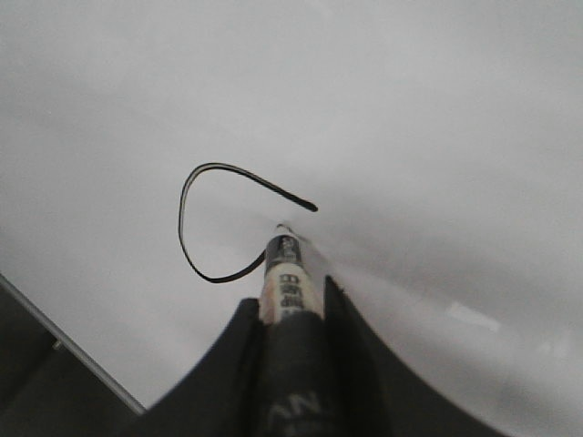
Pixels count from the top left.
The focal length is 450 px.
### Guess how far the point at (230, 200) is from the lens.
9.0 in

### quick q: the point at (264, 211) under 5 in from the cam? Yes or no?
No

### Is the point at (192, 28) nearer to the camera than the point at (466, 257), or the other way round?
The point at (466, 257)

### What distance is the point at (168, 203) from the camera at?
10.2 in

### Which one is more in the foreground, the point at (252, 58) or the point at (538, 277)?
The point at (538, 277)

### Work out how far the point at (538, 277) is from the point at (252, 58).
5.2 in

